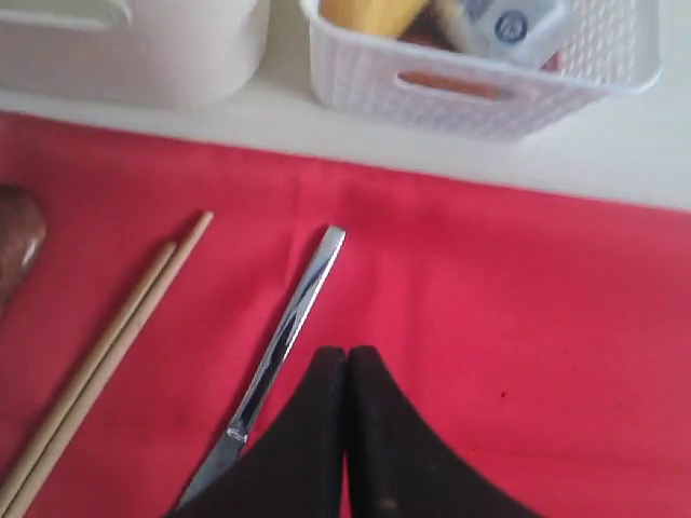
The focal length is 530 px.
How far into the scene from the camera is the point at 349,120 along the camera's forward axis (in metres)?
0.28

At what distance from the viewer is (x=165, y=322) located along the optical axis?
0.815ft

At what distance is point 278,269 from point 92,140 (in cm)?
10.9

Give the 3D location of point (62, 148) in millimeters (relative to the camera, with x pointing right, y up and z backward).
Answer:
(-134, 43, -256)

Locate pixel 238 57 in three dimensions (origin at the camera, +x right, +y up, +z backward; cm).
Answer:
(-4.6, 7.9, -23.4)

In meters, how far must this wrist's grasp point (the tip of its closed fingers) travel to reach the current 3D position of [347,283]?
0.14

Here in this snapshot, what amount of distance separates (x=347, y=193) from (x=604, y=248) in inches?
5.44

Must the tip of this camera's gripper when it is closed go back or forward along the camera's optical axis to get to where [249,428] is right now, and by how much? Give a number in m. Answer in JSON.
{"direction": "forward", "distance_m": 0.124}

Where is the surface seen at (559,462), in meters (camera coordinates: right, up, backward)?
(0.105, -0.109, -0.260)

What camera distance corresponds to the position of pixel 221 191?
0.26 m

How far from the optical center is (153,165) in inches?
10.23

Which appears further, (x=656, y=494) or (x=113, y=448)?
(x=656, y=494)

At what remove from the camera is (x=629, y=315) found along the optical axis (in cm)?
27.8

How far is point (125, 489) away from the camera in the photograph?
0.770 ft

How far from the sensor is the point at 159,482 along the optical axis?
23.7 cm

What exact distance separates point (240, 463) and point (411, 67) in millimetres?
182

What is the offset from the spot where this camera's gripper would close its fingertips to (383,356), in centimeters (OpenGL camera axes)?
(1.8, -2.4, -13.9)

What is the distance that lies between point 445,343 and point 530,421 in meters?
0.06

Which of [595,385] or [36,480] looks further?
[595,385]

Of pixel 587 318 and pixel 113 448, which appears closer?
pixel 113 448

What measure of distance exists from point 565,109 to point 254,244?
0.513ft

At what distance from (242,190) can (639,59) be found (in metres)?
0.18

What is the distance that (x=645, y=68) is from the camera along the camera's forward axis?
8.41 inches

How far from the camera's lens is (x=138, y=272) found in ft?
0.82

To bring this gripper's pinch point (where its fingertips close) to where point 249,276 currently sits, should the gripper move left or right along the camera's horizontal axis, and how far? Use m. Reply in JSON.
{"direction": "left", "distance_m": 0.047}
